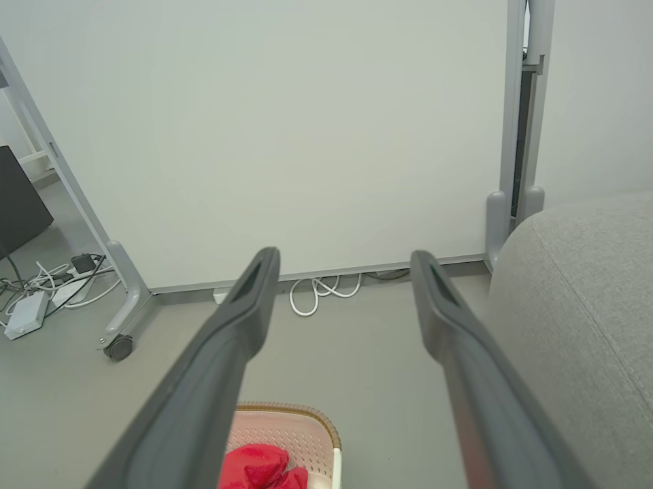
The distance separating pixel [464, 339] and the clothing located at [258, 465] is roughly 503 mm.
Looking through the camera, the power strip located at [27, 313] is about 1098 mm away.
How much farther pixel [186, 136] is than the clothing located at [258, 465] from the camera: 258 mm.
